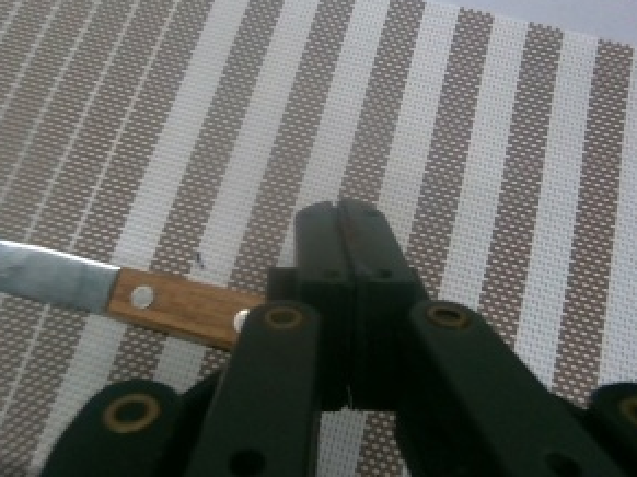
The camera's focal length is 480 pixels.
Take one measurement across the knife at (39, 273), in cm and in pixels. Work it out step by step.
Physical size ≈ 1.4 cm
Edge pixels: (33, 299), (45, 250)
Size in pixels = √((45 − 33)² + (299 − 250)²) = 50 px
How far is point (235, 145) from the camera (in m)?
0.143
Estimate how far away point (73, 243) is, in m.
0.135
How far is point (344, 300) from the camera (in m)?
0.080
